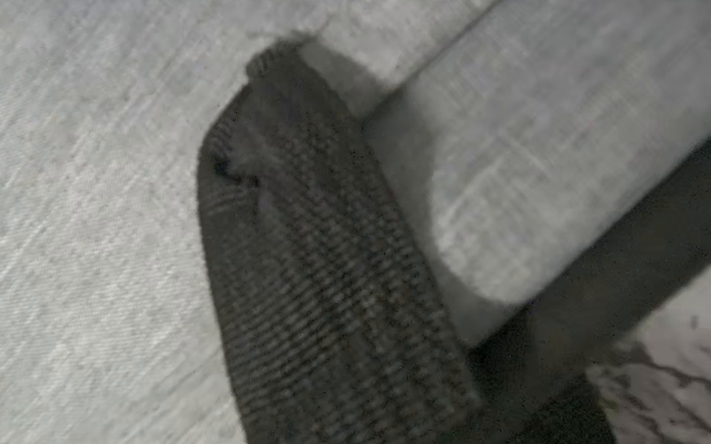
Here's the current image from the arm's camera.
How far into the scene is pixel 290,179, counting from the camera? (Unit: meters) About 0.077 m.
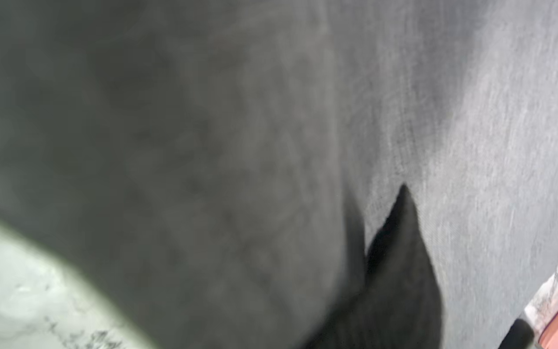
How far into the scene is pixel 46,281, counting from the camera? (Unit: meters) About 0.127 m.
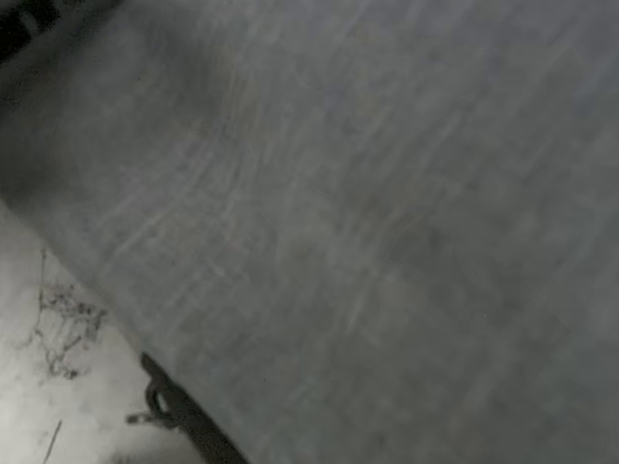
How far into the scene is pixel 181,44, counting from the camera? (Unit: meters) About 0.112 m.
